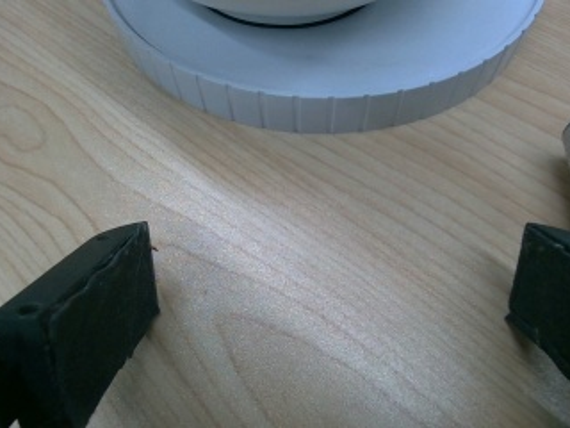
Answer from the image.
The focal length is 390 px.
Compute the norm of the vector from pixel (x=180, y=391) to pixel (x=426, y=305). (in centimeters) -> It's about 6.1 centimeters.
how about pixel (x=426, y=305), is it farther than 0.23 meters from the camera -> No
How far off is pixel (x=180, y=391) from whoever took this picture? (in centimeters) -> Looks like 8.8 centimeters.
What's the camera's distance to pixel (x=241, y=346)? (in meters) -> Somewhere near 0.092 meters.
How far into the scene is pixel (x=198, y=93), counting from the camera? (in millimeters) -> I'd estimate 121 millimeters.
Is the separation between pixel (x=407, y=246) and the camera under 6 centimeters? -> No
